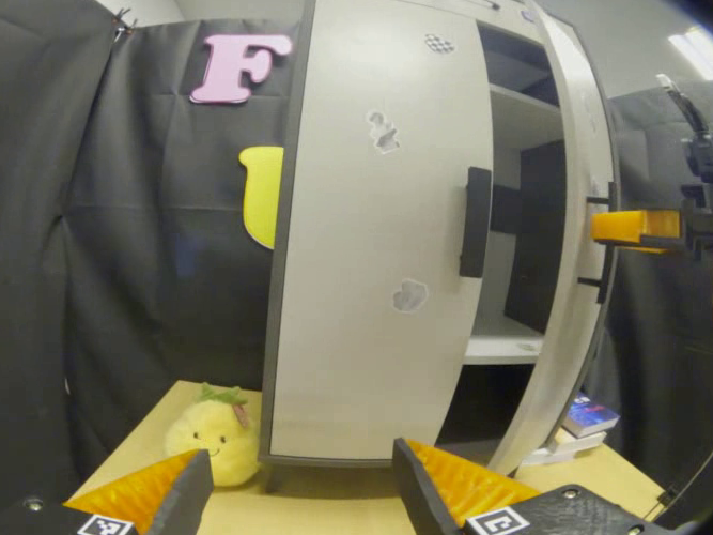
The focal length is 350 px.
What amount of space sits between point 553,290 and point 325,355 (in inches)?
20.07

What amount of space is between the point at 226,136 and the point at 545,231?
88.2 cm

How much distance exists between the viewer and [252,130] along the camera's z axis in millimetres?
893

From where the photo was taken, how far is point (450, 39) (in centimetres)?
41.0

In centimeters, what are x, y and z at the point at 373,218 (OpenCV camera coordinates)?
(2.3, -6.9, 42.8)

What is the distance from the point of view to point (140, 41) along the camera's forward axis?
0.752 metres

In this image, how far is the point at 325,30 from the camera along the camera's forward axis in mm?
385

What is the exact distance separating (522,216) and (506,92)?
389 millimetres

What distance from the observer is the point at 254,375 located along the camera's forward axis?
37.57 inches

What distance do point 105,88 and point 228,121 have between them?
45.3 cm

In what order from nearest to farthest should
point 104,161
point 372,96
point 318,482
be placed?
point 372,96, point 318,482, point 104,161

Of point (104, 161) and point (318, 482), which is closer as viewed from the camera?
point (318, 482)

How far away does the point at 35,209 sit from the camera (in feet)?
1.861

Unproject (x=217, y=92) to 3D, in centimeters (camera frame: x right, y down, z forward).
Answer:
(-40.1, -62.6, 86.8)

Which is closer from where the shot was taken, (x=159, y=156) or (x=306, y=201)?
(x=306, y=201)

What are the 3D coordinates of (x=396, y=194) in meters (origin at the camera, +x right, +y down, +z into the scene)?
(0.053, -0.106, 0.427)

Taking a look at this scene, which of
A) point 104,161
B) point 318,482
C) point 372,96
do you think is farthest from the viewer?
point 104,161

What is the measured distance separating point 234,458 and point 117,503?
510 mm

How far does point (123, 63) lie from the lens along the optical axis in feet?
2.365

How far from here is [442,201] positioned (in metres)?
0.437

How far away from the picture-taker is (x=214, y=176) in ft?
2.852

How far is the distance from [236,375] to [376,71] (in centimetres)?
95.3
